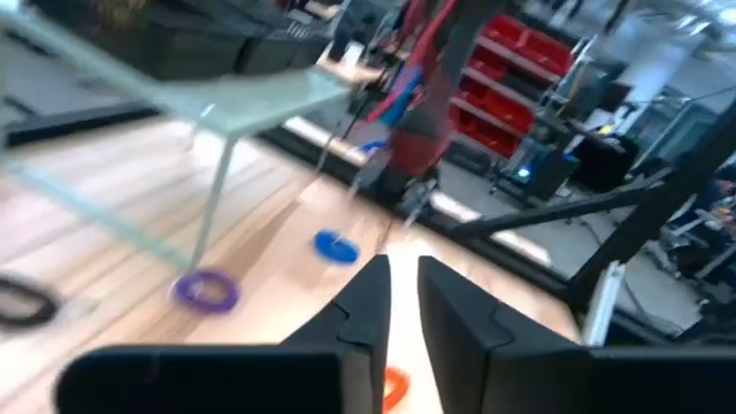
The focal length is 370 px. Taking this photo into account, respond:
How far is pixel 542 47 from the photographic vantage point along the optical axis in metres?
3.53

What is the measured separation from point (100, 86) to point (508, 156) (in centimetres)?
334.7

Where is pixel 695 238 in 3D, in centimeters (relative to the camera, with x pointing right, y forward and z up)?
(318.8, 362.2, -27.8)

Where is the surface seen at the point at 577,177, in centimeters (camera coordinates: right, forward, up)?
(205.2, 367.5, 32.5)

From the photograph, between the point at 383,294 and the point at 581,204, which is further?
the point at 581,204

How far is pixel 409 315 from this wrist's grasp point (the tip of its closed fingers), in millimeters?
343

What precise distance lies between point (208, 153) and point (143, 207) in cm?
16.4

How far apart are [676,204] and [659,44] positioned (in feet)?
14.04

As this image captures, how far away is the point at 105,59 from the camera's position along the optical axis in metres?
0.28

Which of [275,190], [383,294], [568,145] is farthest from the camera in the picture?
[568,145]

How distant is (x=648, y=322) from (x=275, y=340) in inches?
26.90

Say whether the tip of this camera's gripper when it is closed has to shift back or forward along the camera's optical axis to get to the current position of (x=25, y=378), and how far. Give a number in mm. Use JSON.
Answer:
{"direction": "forward", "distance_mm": 119}

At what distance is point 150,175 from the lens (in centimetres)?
43.9

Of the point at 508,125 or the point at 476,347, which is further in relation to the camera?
the point at 508,125

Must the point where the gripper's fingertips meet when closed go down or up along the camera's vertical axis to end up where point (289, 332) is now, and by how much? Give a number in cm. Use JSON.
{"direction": "down", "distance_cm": 9.4}

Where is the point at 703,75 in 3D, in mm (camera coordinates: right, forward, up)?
(3272, 3633, 1331)

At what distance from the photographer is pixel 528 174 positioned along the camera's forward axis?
11.916 ft

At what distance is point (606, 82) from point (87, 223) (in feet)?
14.25

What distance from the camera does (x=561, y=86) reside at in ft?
11.84

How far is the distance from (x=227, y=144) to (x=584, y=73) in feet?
13.75

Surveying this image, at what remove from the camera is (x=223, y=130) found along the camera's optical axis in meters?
0.28

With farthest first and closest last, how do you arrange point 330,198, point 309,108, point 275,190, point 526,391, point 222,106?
point 330,198 → point 275,190 → point 309,108 → point 222,106 → point 526,391

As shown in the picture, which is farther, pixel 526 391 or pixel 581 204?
pixel 581 204

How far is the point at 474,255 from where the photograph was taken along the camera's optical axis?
2.059 ft

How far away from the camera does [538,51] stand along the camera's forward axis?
354.3 centimetres

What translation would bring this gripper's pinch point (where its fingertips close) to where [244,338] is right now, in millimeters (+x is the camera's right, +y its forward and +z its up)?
(-118, 206, -90)

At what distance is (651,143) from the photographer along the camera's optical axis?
384.6cm
